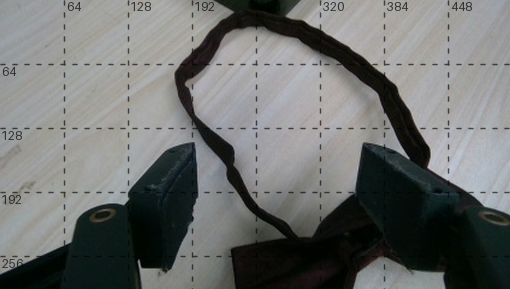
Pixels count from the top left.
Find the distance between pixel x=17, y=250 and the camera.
0.136 m
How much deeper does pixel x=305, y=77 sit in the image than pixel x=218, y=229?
0.033 m
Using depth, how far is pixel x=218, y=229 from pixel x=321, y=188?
0.060 m
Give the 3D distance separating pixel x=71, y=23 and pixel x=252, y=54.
0.140 m
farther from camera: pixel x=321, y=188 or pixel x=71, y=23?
pixel x=71, y=23
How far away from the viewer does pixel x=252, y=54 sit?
0.178 m
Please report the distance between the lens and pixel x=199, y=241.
0.135 m
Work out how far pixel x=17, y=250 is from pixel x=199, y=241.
0.096 m
